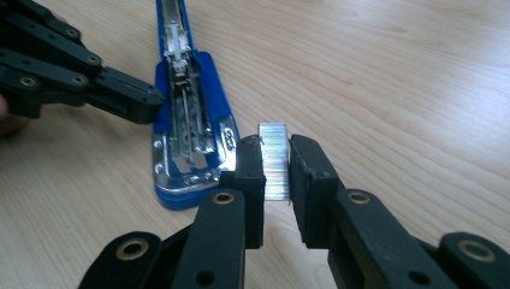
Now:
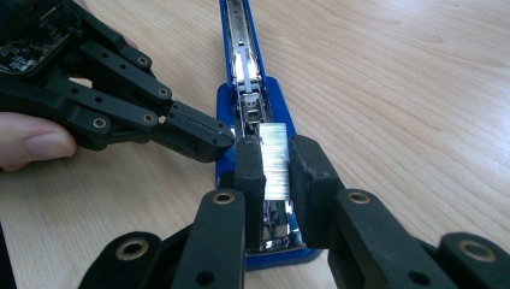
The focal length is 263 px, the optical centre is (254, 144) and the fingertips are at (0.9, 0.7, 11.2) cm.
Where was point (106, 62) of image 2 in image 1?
[33, 31]
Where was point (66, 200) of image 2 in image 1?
[11, 174]
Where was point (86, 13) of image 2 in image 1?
out of view
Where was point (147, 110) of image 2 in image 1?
[76, 72]
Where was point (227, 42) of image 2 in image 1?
[161, 22]
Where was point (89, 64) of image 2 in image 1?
[17, 34]
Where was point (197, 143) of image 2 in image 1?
[129, 104]
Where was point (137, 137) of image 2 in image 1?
[69, 98]
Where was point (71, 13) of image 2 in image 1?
out of view
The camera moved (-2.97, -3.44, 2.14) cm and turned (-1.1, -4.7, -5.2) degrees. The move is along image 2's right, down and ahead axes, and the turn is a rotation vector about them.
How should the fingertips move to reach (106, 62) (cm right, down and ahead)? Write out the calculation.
In image 1: (33, 31)
Lens distortion: small
Without the rotation = (33, 31) rotated by (1.1, 4.7, 5.2) degrees = (76, 14)
Parallax in y = 14 − 62 = -48 px
Pixels from centre = 14 − 144 = -130 px
Depth = (focal length × move down − pixels from centre × move ahead) ÷ parallax = (263 × (-3.44) − (-130) × 2.14) ÷ (-48) = (-904.72 − (-278.2)) ÷ (-48) = -626.52 ÷ (-48) = 13.1 cm
Right of the camera = (x − centre x) × depth ÷ focal length = (106 − 254) × 13.1 ÷ 263 = -7.4 cm
Down from the camera = (y − centre y) × depth ÷ focal length = (62 − 144) × 13.1 ÷ 263 = -4.1 cm
From the fingertips = (right, down, depth) − fingertips = (-7.4, -4.1, 13.1) − (0.9, 0.7, 11.2) = (-8.3, -4.8, 1.9) cm
Would the fingertips close on that exact spot? no
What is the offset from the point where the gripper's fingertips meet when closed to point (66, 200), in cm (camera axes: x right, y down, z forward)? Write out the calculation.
In image 1: (11, 174)
Lens distortion: small
Without the rotation = (11, 174) rotated by (1.1, 4.7, 5.2) degrees = (47, 147)
Parallax in y = 147 − 200 = -53 px
Pixels from centre = 147 − 144 = 3 px
Depth = (focal length × move down − pixels from centre × move ahead) ÷ parallax = (263 × (-3.44) − 3 × 2.14) ÷ (-53) = (-904.72 − 6.42) ÷ (-53) = -911.14 ÷ (-53) = 17.2 cm
Right of the camera = (x − centre x) × depth ÷ focal length = (66 − 254) × 17.2 ÷ 263 = -12.3 cm
Down from the camera = (y − centre y) × depth ÷ focal length = (200 − 144) × 17.2 ÷ 263 = 3.7 cm
From the fingertips = (right, down, depth) − fingertips = (-12.3, 3.7, 17.2) − (0.9, 0.7, 11.2) = (-13.2, 3.0, 6.0) cm
Would the fingertips close on that exact spot? no
